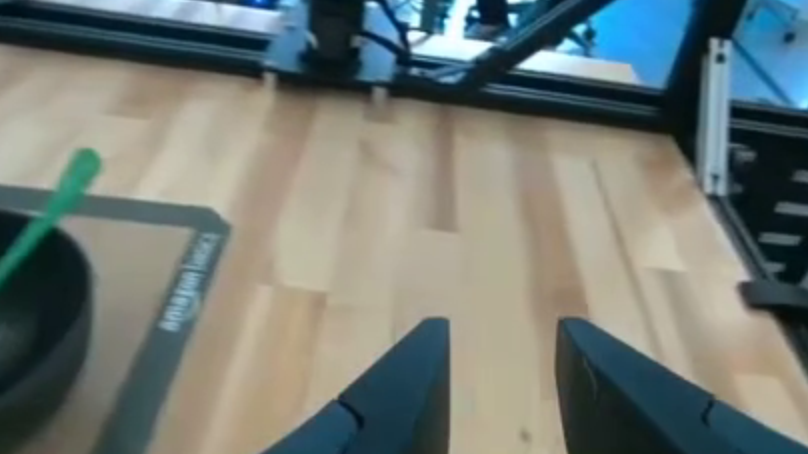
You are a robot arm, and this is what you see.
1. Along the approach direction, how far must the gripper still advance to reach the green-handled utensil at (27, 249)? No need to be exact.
0.20m
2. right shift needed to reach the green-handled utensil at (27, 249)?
no
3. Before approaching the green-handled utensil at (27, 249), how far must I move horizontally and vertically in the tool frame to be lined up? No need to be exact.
left by 0.22m and down by 0.06m
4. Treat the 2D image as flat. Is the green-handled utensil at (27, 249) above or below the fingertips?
above
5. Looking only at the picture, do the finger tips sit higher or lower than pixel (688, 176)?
lower
